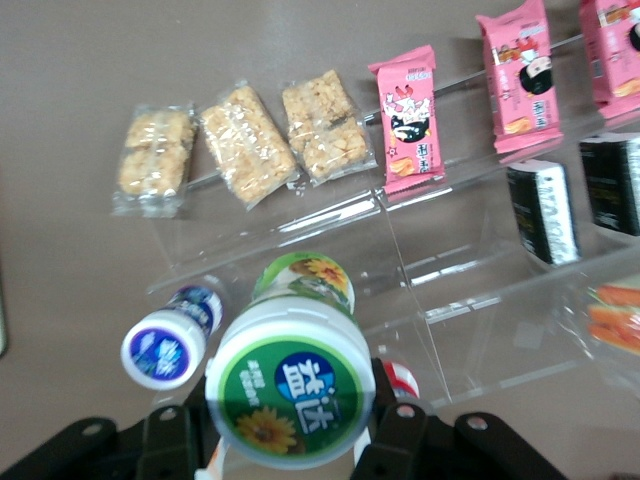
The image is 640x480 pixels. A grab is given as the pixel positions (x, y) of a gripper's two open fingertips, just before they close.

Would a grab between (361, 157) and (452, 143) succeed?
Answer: Yes

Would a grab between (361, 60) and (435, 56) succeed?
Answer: No

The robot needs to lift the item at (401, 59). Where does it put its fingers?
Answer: [[368, 133], [439, 122]]

